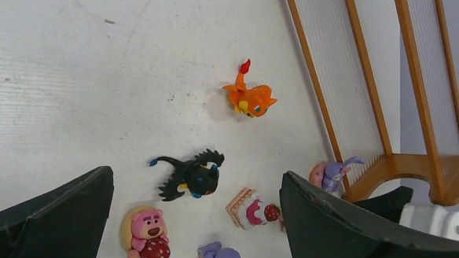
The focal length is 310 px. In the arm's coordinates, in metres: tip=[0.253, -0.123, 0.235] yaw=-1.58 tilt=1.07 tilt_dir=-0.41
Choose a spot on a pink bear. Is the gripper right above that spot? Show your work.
Pink bear: pixel (146, 234)
Spot straight below the gripper: (83, 164)
Error right in the picture ≈ 0.060 m
Error up in the picture ≈ -0.074 m
Picture right, in the arm's axes = (cos(yaw), sin(yaw)) = (cos(-1.58), sin(-1.58)) = (-0.009, -1.000)
Picture up, in the arm's axes = (-sin(yaw), cos(yaw)) = (1.000, -0.009)
Move = error right × picture right + error up × picture up = 0.060 × (-0.009, -1.000) + (-0.074) × (1.000, -0.009) = (-0.075, -0.059) m
New position = tip + move = (0.253, -0.123) + (-0.075, -0.059) = (0.178, -0.182) m
Distance to move = √((-0.075)² + (-0.059)²) = 0.095 m
Lined up (within 0.02 m)? 0.095 ≥ 0.02, so no
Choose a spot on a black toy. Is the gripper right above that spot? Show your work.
Black toy: pixel (192, 176)
Spot straight below the gripper: (83, 164)
Error right in the picture ≈ 0.113 m
Error up in the picture ≈ -0.014 m
Picture right, in the arm's axes = (cos(yaw), sin(yaw)) = (cos(-1.58), sin(-1.58)) = (-0.009, -1.000)
Picture up, in the arm's axes = (-sin(yaw), cos(yaw)) = (1.000, -0.009)
Move = error right × picture right + error up × picture up = 0.113 × (-0.009, -1.000) + (-0.014) × (1.000, -0.009) = (-0.015, -0.113) m
New position = tip + move = (0.253, -0.123) + (-0.015, -0.113) = (0.238, -0.236) m
Distance to move = √((-0.015)² + (-0.113)²) = 0.114 m
Lined up (within 0.02 m)? 0.114 ≥ 0.02, so no
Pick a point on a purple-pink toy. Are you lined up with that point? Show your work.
Purple-pink toy: pixel (333, 175)
Spot straight below the gripper: (83, 164)
Error right in the picture ≈ 0.394 m
Error up in the picture ≈ -0.019 m
Picture right, in the arm's axes = (cos(yaw), sin(yaw)) = (cos(-1.58), sin(-1.58)) = (-0.009, -1.000)
Picture up, in the arm's axes = (-sin(yaw), cos(yaw)) = (1.000, -0.009)
Move = error right × picture right + error up × picture up = 0.394 × (-0.009, -1.000) + (-0.019) × (1.000, -0.009) = (-0.023, -0.394) m
New position = tip + move = (0.253, -0.123) + (-0.023, -0.394) = (0.230, -0.517) m
Distance to move = √((-0.023)² + (-0.394)²) = 0.395 m
Lined up (within 0.02 m)? 0.395 ≥ 0.02, so no
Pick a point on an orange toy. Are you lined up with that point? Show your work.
Orange toy: pixel (251, 98)
Spot straight below the gripper: (83, 164)
Error right in the picture ≈ 0.194 m
Error up in the picture ≈ 0.085 m
Picture right, in the arm's axes = (cos(yaw), sin(yaw)) = (cos(-1.58), sin(-1.58)) = (-0.009, -1.000)
Picture up, in the arm's axes = (-sin(yaw), cos(yaw)) = (1.000, -0.009)
Move = error right × picture right + error up × picture up = 0.194 × (-0.009, -1.000) + 0.085 × (1.000, -0.009) = (0.083, -0.195) m
New position = tip + move = (0.253, -0.123) + (0.083, -0.195) = (0.336, -0.318) m
Distance to move = √(0.083² + (-0.195)²) = 0.212 m
Lined up (within 0.02 m)? 0.212 ≥ 0.02, so no
